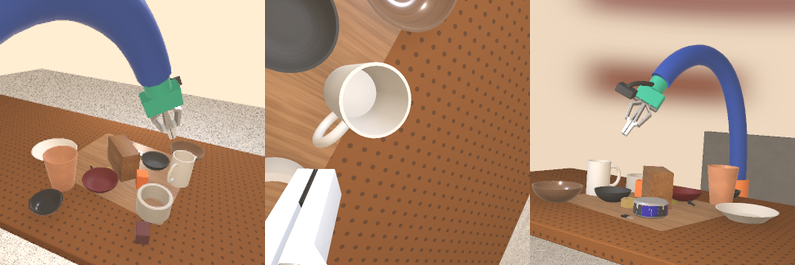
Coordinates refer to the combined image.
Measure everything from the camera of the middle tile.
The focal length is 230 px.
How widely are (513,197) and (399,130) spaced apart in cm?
32.4

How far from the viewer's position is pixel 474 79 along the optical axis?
370 mm

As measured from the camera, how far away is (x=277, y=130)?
0.268 m

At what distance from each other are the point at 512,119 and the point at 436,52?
0.213m

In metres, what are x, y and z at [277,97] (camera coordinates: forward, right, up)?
(0.260, -0.134, 0.039)

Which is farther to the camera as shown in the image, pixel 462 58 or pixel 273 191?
pixel 462 58

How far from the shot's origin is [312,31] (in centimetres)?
25.5

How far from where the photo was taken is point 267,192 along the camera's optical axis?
0.916 feet

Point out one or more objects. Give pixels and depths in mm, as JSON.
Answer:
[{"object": "bowl", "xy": [284, 32], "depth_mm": 245}, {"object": "mug", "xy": [364, 102], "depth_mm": 298}]

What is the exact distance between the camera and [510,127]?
1.422 ft

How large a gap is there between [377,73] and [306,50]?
8.2 centimetres

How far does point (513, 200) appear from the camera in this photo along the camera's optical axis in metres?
0.491

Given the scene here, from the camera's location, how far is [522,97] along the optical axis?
0.427m

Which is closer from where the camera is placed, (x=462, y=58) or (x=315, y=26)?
(x=315, y=26)

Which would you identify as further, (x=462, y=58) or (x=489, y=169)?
(x=489, y=169)

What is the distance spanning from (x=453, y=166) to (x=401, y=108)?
0.206 metres

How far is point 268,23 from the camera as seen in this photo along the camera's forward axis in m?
0.238

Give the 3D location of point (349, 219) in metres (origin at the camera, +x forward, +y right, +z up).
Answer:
(0.335, -0.069, -0.127)
